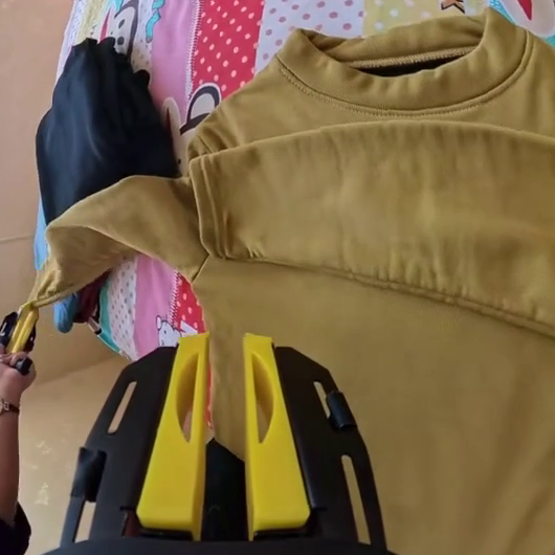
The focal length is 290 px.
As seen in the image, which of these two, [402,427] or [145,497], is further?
[402,427]

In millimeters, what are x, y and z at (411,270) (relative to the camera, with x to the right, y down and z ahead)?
(85, -7, 180)

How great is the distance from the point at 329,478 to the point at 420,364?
0.162m

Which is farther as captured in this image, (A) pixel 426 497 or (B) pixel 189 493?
(A) pixel 426 497

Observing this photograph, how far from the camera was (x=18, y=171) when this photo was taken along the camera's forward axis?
0.782 metres

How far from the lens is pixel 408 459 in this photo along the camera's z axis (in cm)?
19.4

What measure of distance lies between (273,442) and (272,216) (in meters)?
0.185

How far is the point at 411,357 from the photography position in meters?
0.199

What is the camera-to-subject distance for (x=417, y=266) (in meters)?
0.176

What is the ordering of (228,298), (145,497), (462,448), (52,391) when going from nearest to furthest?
(145,497), (462,448), (228,298), (52,391)

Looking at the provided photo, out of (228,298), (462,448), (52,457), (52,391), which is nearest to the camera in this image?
(462,448)

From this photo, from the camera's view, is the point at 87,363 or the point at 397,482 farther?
the point at 87,363

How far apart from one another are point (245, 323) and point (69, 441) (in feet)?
3.681

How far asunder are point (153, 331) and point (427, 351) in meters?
0.347

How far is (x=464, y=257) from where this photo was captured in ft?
0.525

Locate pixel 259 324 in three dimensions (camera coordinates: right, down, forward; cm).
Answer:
(-1.7, 4.3, 26.9)

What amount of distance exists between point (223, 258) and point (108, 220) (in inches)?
5.74

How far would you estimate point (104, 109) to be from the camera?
0.975 ft

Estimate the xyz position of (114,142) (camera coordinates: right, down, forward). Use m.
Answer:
(-0.176, -0.165, 0.290)

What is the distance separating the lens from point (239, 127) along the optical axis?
0.252m

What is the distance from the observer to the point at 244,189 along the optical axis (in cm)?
23.7

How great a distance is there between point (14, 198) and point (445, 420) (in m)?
1.323

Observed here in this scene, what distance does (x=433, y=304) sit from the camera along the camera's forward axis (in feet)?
0.619
